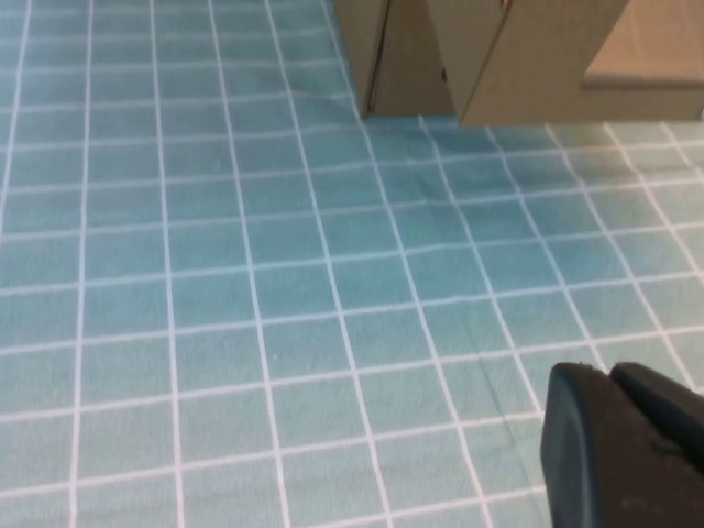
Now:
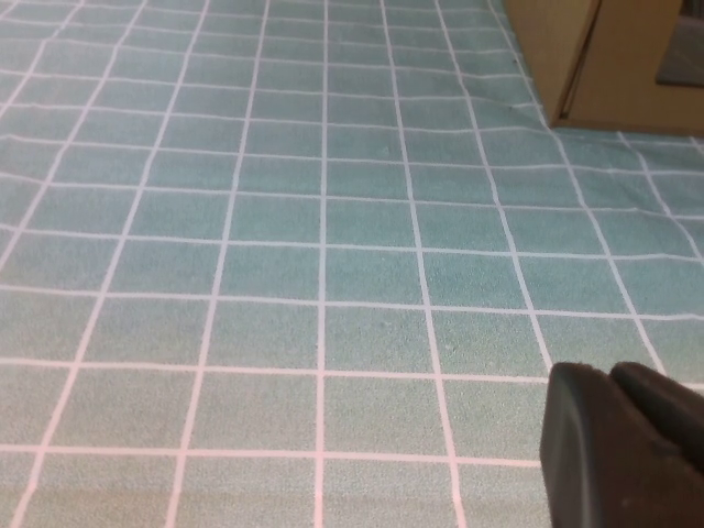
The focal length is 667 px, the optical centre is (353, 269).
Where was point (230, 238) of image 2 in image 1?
[86, 279]
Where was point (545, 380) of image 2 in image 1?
[347, 373]
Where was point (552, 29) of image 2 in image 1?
[356, 26]
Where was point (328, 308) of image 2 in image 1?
[177, 336]
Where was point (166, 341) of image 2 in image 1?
[45, 390]
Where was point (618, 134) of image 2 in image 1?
[419, 119]
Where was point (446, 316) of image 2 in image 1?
[273, 328]
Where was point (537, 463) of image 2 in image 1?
[338, 444]
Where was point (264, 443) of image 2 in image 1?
[135, 465]
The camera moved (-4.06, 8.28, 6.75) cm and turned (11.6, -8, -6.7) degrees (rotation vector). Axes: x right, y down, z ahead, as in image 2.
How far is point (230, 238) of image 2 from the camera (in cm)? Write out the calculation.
Match in image 1: (86, 279)
Lens distortion: small
With the camera's turn undone = (86, 279) rotated by (-11.6, 8, 6.7) degrees = (178, 387)
Parallax in y = 387 - 238 = 149 px
Pixels from centre = 387 - 269 = 118 px
Depth = (focal length * move down - pixels from centre * move ahead) / parallax = (667 * 8.28 - 118 * 6.75) / 149 = (5522.76 - 796.5) / 149 = 4726.26 / 149 = 31.7 cm
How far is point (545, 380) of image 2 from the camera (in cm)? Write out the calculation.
Match in image 1: (347, 373)
Lens distortion: small
With the camera's turn undone = (347, 373) rotated by (-11.6, 8, 6.7) degrees = (422, 523)
Parallax in y = 523 - 380 = 143 px
Pixels from centre = 523 - 269 = 254 px
Depth = (focal length * move down - pixels from centre * move ahead) / parallax = (667 * 8.28 - 254 * 6.75) / 143 = (5522.76 - 1714.5) / 143 = 3808.26 / 143 = 26.6 cm
